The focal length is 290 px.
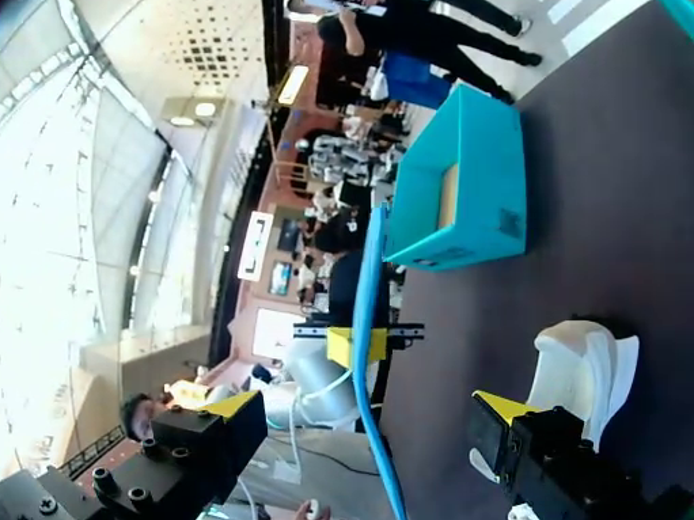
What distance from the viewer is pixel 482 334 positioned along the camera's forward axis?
46.6 centimetres

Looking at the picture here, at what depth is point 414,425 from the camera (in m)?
0.64

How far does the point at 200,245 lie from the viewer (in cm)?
643.3

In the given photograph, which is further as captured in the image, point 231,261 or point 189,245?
point 231,261

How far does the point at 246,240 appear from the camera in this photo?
7.13m

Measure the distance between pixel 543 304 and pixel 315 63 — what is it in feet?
22.98

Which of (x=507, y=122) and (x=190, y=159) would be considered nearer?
(x=507, y=122)

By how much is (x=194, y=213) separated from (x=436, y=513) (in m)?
7.07

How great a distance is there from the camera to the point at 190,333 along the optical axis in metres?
6.32

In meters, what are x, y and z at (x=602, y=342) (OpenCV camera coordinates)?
(0.221, 0.065, 0.166)

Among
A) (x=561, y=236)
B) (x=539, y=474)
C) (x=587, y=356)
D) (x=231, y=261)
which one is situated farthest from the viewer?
(x=231, y=261)

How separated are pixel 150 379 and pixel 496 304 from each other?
21.778 ft

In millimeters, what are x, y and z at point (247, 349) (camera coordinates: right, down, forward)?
(-2593, 2246, 6819)

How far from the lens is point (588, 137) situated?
269 mm

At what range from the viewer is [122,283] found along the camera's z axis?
4279 millimetres

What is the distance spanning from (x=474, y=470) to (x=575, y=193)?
1.564 feet

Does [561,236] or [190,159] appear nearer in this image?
[561,236]

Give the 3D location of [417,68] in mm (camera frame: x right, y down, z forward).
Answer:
(690, -2062, 2481)

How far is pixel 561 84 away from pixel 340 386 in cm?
64.7

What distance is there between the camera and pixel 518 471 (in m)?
0.05

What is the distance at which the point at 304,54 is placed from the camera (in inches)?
210.00

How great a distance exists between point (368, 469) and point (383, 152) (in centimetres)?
453.1

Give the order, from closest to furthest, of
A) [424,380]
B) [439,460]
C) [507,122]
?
[507,122] < [439,460] < [424,380]
